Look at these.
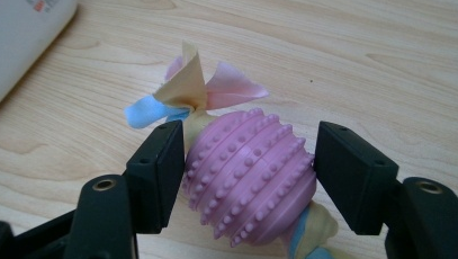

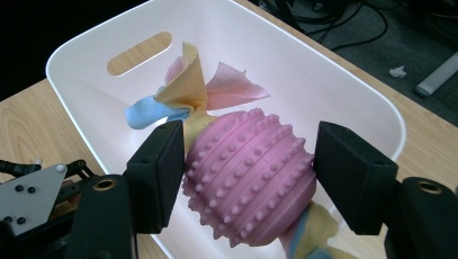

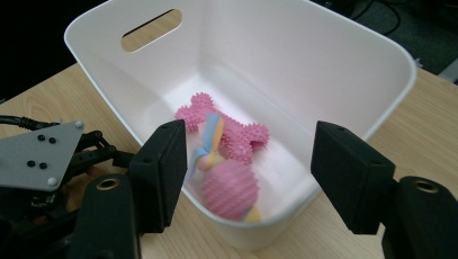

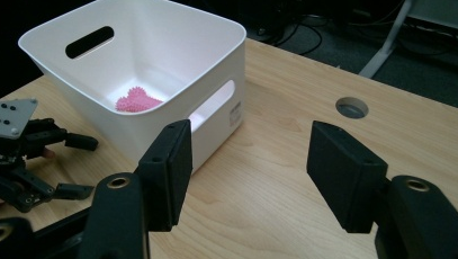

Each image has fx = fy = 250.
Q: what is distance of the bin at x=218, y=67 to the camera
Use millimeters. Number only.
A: 247
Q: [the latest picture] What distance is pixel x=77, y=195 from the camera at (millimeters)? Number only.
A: 300
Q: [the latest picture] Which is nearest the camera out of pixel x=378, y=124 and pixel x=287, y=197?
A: pixel x=287, y=197
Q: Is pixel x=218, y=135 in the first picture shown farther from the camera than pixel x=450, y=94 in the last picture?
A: No
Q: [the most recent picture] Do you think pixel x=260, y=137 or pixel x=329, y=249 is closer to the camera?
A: pixel x=329, y=249
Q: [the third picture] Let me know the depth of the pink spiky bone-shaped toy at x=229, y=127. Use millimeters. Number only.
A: 285
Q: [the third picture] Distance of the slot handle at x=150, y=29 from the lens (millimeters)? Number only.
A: 465
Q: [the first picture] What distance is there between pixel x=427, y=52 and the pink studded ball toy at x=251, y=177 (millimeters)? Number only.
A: 200
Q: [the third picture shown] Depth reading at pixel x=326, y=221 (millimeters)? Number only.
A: 252
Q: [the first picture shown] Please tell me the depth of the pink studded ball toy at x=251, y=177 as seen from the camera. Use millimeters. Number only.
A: 80
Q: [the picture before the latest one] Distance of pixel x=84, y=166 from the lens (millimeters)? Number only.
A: 253
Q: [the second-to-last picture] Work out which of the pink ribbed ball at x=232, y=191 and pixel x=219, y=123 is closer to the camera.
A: pink ribbed ball at x=232, y=191
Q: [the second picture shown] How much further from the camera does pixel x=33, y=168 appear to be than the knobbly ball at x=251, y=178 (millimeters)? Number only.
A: 111
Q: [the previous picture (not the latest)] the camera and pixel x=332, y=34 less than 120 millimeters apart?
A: No
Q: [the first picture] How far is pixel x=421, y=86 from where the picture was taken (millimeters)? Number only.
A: 179
